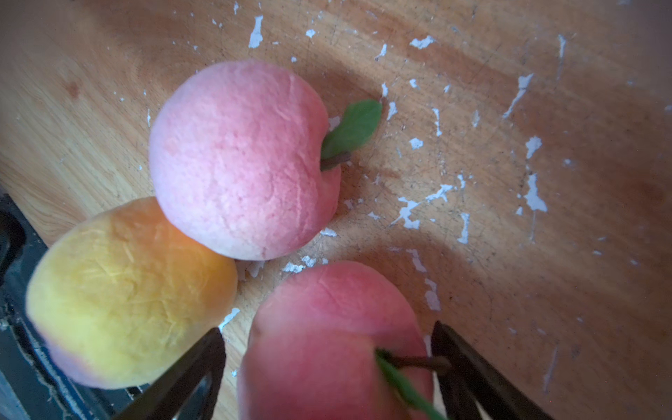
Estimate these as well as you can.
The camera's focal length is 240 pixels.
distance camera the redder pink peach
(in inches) roughly 2.7 inches
